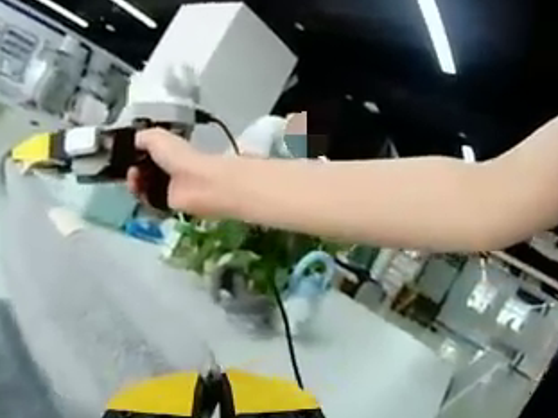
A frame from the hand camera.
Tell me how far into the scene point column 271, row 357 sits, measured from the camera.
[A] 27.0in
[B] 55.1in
A
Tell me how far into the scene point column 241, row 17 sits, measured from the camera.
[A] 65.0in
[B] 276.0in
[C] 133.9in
C
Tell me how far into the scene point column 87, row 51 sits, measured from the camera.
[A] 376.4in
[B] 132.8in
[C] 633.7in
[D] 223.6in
D
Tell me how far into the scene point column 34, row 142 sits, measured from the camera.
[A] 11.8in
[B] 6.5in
A
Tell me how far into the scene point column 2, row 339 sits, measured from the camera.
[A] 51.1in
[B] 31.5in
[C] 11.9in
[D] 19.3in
C
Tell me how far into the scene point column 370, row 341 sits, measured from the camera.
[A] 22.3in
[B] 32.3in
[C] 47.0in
C
